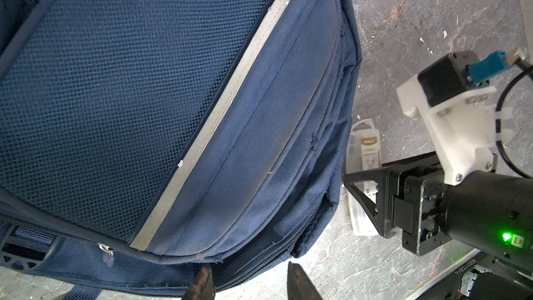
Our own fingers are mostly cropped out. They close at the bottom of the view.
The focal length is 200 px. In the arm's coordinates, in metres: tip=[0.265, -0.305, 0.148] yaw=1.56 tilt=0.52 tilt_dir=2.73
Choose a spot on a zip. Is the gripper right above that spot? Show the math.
Zip: at (260, 258)
Spot straight below the gripper: (233, 240)
Error right in the picture ≈ 0.024 m
Error up in the picture ≈ -0.018 m
Picture right, in the arm's axes = (cos(yaw), sin(yaw)) = (cos(1.56), sin(1.56)) = (0.011, 1.000)
Picture up, in the arm's axes = (-sin(yaw), cos(yaw)) = (-1.000, 0.011)
Move = error right · picture right + error up · picture up = 0.024 · (0.011, 1.000) + (-0.018) · (-1.000, 0.011) = (0.018, 0.024) m
New position = tip + move = (0.265, -0.305) + (0.018, 0.024) = (0.283, -0.281) m
Distance to move = √(0.018² + 0.024²) = 0.030 m
Lined up (within 0.02 m)? 0.030 ≥ 0.02, so no
